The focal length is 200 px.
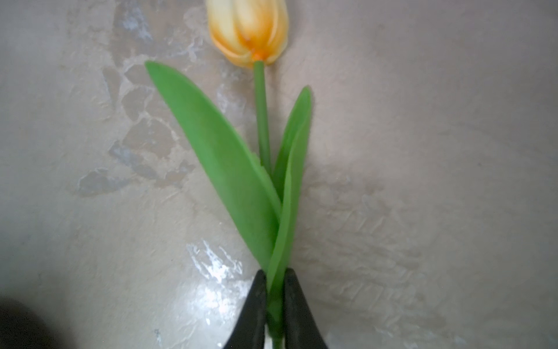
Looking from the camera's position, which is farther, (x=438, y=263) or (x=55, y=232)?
(x=55, y=232)

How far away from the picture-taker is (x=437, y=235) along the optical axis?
92 mm

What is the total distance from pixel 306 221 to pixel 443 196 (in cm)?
6.5

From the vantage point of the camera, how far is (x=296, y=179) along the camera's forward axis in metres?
0.10

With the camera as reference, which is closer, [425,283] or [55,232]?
[425,283]

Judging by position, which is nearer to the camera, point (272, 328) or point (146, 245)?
point (272, 328)

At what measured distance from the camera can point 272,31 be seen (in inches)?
3.55

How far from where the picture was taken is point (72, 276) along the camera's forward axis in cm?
11.2

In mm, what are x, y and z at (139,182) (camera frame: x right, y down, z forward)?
(-76, 6, 109)

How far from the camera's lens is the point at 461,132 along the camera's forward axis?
9.2 centimetres

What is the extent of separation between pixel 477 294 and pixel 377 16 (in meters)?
0.13

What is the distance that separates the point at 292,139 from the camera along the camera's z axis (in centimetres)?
9.8

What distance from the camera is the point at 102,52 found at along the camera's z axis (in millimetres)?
115

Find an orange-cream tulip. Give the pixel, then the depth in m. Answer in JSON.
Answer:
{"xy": [261, 115], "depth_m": 0.097}

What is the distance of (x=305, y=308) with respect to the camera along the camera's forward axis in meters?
0.07

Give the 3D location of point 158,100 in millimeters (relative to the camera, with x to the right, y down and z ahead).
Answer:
(-66, -38, 110)

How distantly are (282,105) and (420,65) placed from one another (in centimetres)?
6.9

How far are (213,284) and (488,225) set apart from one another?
13.5 cm
